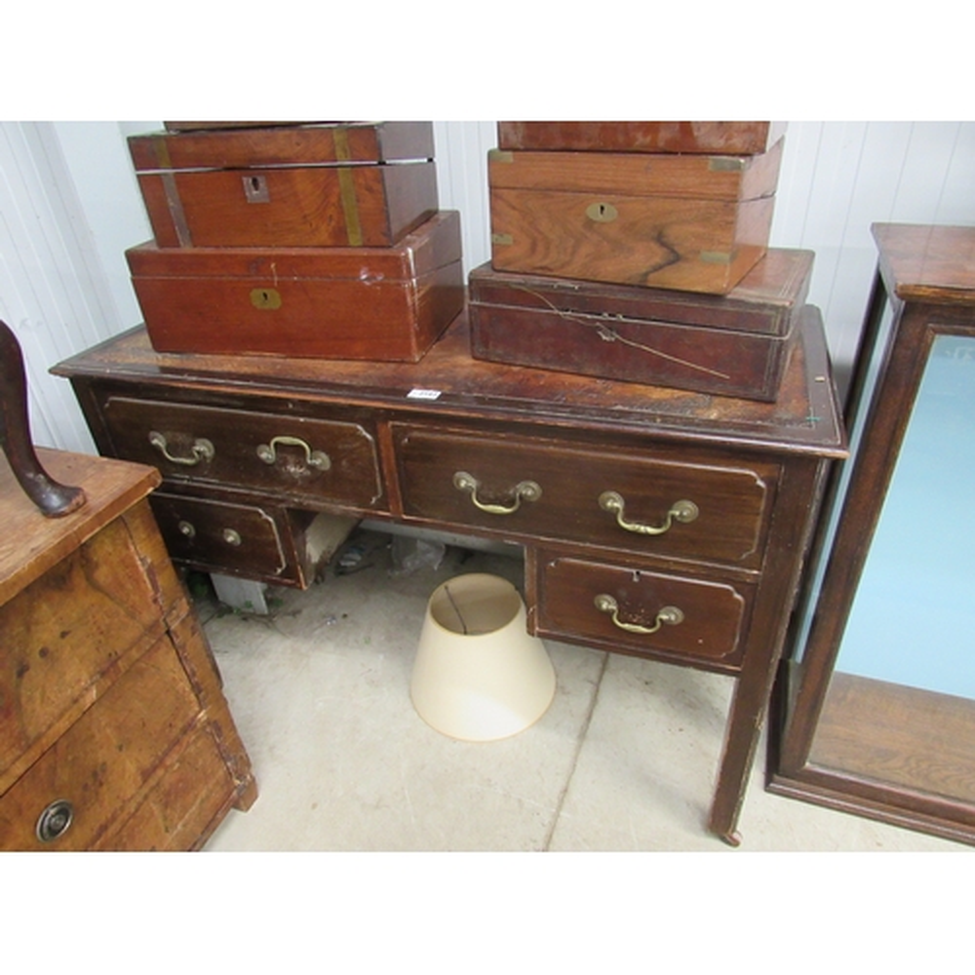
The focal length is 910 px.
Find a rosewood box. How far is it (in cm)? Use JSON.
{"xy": [648, 326], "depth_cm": 126.2}
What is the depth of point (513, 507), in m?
1.326
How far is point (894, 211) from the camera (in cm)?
150.5
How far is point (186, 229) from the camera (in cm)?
142.8
